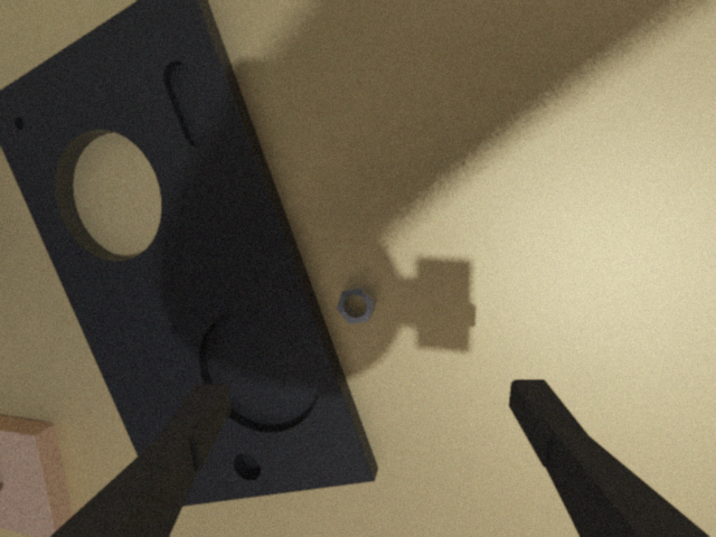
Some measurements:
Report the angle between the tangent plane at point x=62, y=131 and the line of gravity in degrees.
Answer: about 90 deg
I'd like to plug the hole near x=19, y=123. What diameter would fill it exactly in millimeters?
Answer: about 5 mm
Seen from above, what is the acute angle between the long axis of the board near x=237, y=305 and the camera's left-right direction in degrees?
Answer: about 70 deg
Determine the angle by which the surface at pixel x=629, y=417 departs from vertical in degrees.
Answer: about 90 deg
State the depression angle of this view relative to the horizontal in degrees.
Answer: about 72 deg
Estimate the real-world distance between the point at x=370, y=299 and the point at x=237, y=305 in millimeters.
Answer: about 54 mm
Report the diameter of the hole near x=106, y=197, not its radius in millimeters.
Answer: about 53 mm
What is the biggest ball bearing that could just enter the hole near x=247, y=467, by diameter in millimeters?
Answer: about 13 mm
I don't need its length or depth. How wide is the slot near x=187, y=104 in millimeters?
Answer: about 12 mm
